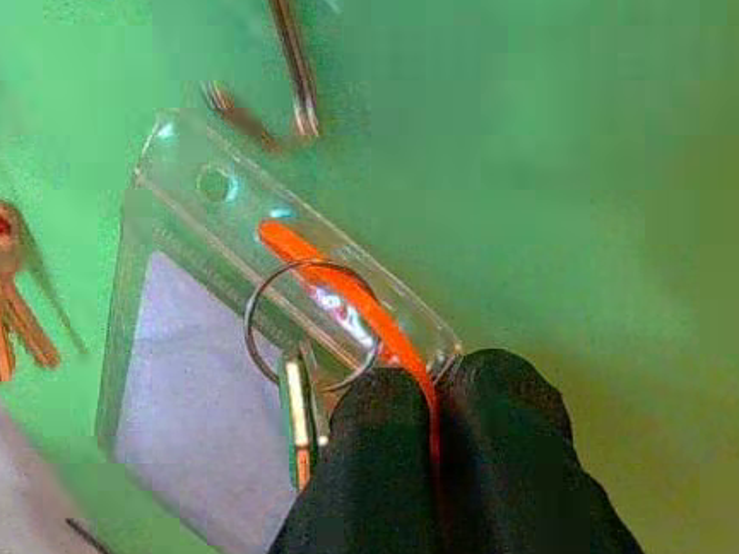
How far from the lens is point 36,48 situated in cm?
13.7

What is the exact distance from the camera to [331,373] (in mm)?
127

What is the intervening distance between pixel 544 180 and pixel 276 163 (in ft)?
0.15

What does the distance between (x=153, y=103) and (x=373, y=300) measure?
0.05 meters

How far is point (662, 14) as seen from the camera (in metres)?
0.07

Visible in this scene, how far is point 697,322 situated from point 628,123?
0.091ft

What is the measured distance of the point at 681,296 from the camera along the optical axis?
89 millimetres

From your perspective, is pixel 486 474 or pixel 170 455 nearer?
pixel 486 474

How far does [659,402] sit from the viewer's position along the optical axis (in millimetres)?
99

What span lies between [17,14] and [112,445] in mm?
153

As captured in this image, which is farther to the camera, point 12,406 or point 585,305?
point 12,406

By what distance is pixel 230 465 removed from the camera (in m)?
0.20

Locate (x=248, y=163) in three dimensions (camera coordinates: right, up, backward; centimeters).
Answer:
(-2.0, 1.9, -11.9)

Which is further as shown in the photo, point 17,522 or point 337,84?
point 17,522

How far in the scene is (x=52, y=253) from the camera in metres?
0.19

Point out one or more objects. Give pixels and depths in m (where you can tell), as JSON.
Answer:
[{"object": "empty hook", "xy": [296, 70], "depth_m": 0.103}, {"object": "key ring", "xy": [307, 324]}]

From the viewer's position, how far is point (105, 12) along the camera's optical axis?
0.394 ft

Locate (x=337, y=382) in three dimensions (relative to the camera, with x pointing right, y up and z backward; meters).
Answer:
(-0.006, -0.020, -0.128)
